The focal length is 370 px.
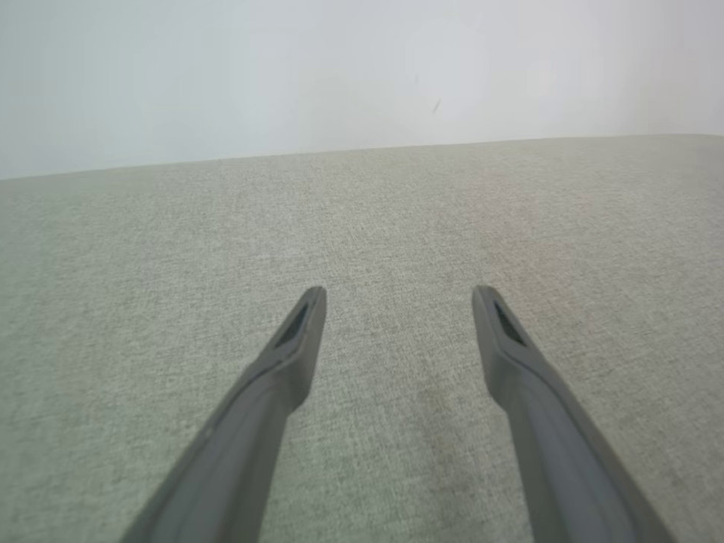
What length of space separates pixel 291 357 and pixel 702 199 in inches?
14.02

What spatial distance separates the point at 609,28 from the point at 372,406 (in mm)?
631

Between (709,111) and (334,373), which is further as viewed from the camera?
(709,111)

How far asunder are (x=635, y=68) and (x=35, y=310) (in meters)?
0.74

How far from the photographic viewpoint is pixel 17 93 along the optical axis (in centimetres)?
38.1

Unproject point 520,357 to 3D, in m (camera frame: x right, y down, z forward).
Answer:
(0.033, 0.018, 0.075)

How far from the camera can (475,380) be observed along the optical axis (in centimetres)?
13.6

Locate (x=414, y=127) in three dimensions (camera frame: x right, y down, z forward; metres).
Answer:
(0.072, -0.203, 0.509)

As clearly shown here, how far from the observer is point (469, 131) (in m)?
0.53

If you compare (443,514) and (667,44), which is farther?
(667,44)

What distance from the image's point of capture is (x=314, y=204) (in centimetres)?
23.2

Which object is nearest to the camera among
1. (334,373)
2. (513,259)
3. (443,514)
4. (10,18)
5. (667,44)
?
(443,514)

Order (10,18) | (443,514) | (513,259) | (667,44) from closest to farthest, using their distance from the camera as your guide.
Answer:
(443,514) < (513,259) < (10,18) < (667,44)

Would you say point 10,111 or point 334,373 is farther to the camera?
point 10,111

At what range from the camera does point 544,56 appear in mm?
484

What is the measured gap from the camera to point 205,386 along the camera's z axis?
0.13 metres

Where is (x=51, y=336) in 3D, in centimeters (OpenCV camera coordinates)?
(-12.3, 2.6, 15.1)

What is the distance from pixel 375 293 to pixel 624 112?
642mm

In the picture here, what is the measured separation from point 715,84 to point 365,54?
0.62m

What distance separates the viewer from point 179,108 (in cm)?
42.6

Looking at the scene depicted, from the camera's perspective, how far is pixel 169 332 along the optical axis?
0.15 metres

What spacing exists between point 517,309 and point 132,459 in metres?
0.15

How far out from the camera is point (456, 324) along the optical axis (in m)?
0.15
